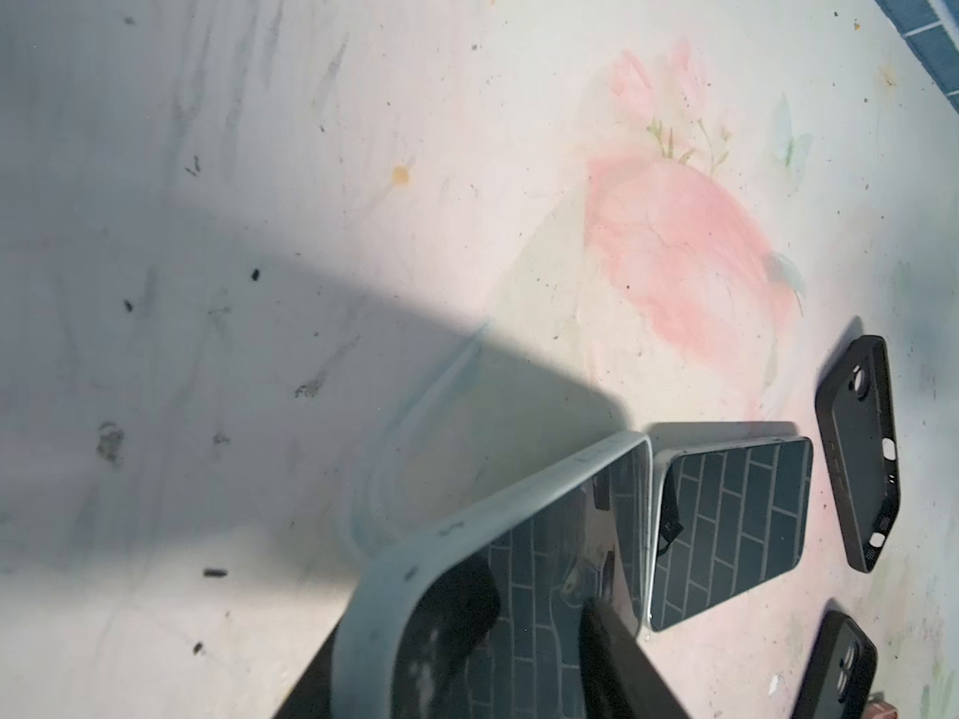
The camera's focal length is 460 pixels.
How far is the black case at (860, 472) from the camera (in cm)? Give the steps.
Real size ≈ 15.7 cm
Edge pixels: (847, 347), (871, 570)
Apparent size = √((871 - 847)² + (570 - 347)²) = 224 px
Depth = focal length × real size / apparent size = 460 × 15.7 / 224 = 32.2 cm
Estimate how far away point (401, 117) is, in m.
0.130
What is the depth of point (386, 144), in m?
0.128
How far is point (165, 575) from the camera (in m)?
0.106
